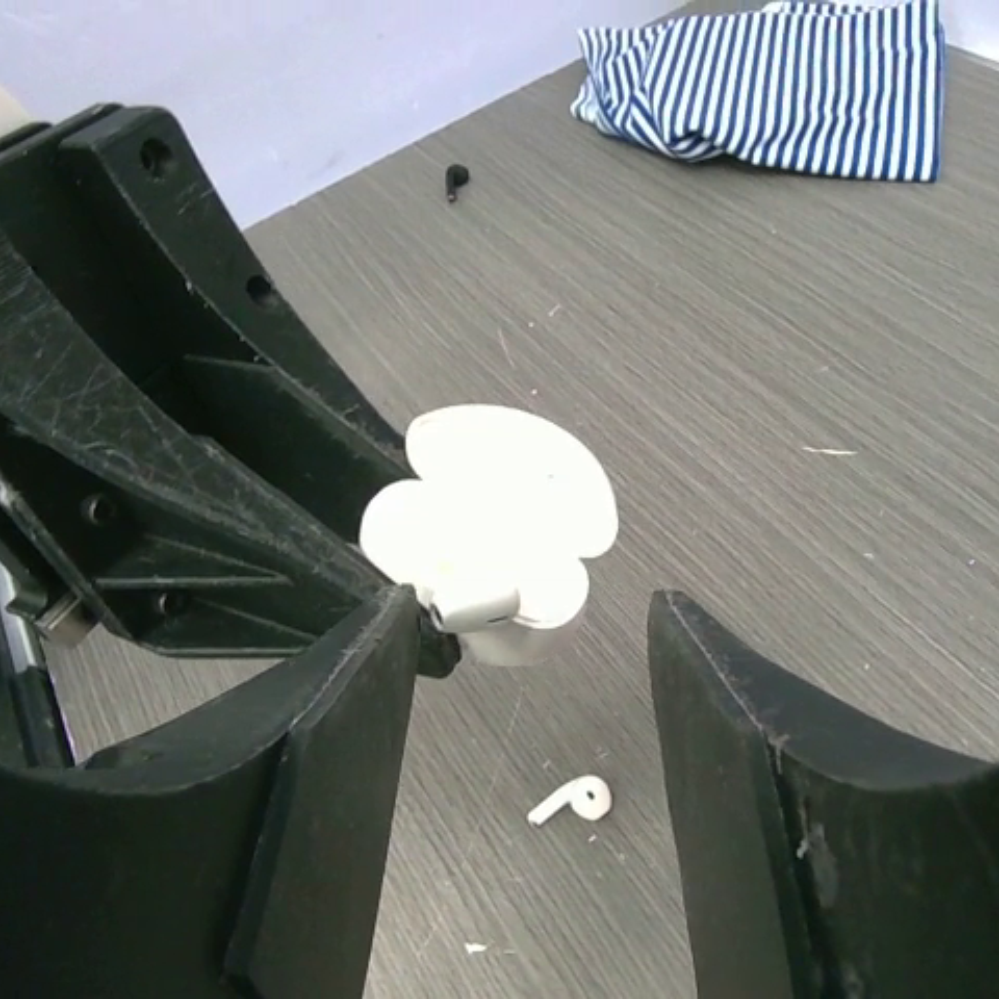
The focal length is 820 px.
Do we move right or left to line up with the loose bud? right
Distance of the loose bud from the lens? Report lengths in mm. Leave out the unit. 319
